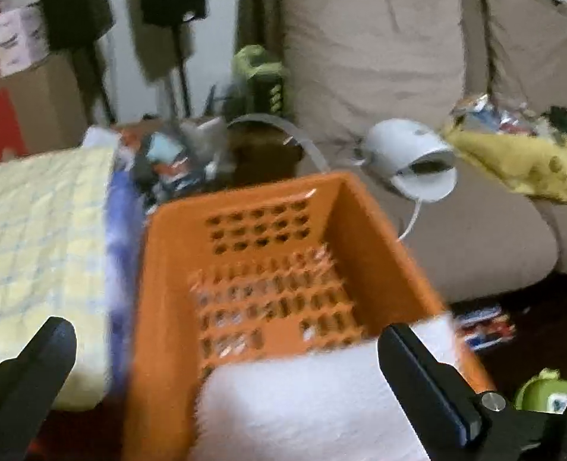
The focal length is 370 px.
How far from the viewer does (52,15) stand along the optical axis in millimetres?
648

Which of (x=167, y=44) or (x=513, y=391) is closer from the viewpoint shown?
(x=513, y=391)

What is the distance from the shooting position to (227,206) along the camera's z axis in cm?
41.3

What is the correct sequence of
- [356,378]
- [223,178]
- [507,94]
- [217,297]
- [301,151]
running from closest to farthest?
[356,378] < [217,297] < [301,151] < [223,178] < [507,94]

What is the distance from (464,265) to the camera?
579mm

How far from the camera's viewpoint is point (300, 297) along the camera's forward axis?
0.387m

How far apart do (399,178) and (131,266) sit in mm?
513

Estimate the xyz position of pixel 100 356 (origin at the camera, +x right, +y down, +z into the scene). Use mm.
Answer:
(-123, 89, 220)

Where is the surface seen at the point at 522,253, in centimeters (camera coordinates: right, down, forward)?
(47.8, 4.9, 61.3)

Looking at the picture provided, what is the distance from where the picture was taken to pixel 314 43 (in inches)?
30.98

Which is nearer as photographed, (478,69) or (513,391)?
(513,391)

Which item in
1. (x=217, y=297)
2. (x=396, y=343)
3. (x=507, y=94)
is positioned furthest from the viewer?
(x=507, y=94)

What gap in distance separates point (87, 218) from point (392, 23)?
860 mm

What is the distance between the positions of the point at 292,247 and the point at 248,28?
2.793ft

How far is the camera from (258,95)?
50.9 centimetres

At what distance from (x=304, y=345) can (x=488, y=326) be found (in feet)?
2.642

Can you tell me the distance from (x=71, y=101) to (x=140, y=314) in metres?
0.819

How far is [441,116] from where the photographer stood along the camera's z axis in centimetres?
86.4

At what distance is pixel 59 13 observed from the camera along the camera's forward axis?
649mm

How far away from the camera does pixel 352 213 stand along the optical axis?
40.3cm

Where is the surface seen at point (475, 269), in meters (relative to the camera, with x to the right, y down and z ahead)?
(0.343, 0.070, 0.583)

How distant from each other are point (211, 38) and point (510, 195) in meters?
0.963
